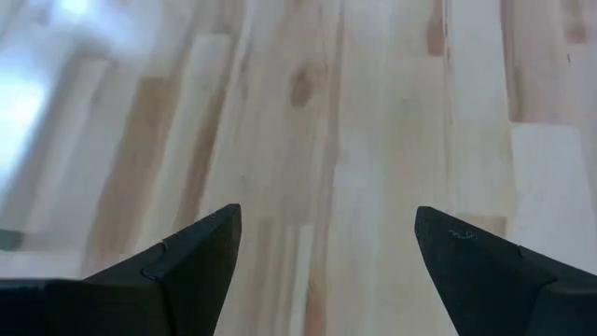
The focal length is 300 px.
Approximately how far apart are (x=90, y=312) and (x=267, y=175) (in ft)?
0.626

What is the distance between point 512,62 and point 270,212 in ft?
0.730

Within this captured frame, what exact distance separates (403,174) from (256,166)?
0.110 m

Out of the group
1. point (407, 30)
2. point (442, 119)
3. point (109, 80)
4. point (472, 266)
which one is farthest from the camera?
point (109, 80)

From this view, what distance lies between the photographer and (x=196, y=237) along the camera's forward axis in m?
0.078

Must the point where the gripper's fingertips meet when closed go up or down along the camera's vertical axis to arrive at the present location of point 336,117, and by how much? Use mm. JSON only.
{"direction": "up", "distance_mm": 61}

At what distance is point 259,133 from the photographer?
244mm

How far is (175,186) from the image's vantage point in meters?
0.238

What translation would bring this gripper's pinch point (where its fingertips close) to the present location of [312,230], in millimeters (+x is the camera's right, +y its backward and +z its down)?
(-2, -104, 23)

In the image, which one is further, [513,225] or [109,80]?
[109,80]

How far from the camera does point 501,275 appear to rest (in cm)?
6.6

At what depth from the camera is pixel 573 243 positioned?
0.622ft

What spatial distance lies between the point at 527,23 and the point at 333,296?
0.869 ft

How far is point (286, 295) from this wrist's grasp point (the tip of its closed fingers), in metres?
0.114

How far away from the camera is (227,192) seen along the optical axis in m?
0.231

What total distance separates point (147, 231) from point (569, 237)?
291 millimetres

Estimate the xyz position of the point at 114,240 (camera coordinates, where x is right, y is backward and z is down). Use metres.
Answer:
(-0.143, -0.230, 0.054)

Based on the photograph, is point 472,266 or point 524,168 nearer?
point 472,266

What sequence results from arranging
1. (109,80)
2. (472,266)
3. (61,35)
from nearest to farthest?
(472,266) < (109,80) < (61,35)

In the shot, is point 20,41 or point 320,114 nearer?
point 320,114

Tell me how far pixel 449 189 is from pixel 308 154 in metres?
0.104

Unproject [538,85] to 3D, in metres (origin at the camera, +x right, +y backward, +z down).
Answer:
(0.180, -0.226, -0.065)

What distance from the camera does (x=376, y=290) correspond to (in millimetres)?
195

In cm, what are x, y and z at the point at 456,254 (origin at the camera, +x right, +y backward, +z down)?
(4.2, -8.1, 2.3)

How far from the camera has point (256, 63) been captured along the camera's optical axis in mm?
266

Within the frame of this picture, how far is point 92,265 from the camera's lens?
22.6 centimetres

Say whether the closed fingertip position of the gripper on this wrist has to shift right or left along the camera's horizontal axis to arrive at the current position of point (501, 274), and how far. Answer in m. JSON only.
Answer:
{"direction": "right", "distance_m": 0.034}
